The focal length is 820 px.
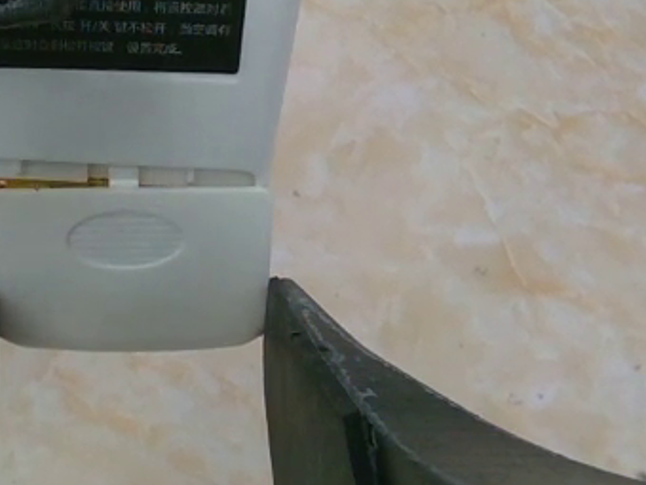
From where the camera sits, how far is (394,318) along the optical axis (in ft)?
1.395

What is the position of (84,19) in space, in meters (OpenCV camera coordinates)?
(-0.031, -0.029, 0.103)

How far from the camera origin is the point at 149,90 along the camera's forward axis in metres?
0.111

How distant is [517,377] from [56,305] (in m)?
0.334

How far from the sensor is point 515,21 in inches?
20.08

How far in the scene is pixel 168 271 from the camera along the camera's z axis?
12.9 centimetres

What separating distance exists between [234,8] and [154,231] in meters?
0.037

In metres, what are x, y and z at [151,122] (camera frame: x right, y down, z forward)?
(-0.024, -0.017, 0.114)

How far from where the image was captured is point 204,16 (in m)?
0.107

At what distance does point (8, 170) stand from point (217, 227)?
0.033 meters

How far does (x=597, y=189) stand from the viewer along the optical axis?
1.578 ft

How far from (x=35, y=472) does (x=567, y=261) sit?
0.287 meters

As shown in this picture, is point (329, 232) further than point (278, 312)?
Yes

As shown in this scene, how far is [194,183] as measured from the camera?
124 millimetres

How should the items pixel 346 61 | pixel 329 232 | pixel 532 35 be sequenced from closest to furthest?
pixel 329 232
pixel 346 61
pixel 532 35

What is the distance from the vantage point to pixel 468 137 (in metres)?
0.473

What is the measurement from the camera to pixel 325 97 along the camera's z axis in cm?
45.9

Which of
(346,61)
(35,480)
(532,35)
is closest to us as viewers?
(35,480)

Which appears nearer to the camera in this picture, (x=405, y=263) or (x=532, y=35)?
(x=405, y=263)

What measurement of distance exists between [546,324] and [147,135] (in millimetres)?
360

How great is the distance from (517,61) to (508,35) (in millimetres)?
18

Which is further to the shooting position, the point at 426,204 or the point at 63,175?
the point at 426,204

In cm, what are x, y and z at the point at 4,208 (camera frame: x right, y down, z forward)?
(-4.8, -0.5, 11.7)
